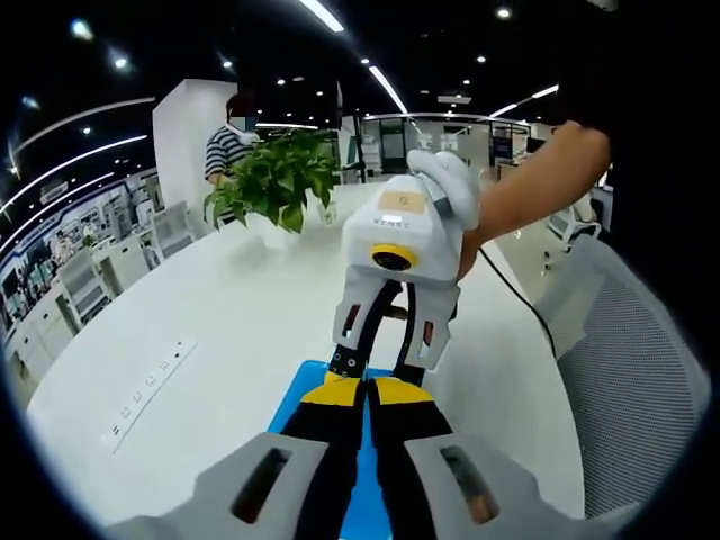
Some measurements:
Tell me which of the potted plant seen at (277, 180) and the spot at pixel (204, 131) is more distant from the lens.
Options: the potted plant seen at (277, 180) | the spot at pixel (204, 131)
the spot at pixel (204, 131)
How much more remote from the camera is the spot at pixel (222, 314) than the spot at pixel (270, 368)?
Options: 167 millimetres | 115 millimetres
115 millimetres
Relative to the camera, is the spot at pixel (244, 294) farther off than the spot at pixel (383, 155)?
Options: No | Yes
No
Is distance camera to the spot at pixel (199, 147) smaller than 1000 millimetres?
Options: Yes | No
No
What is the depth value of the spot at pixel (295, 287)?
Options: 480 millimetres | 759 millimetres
480 millimetres
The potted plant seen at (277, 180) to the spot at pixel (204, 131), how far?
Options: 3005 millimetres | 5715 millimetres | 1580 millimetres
3005 millimetres
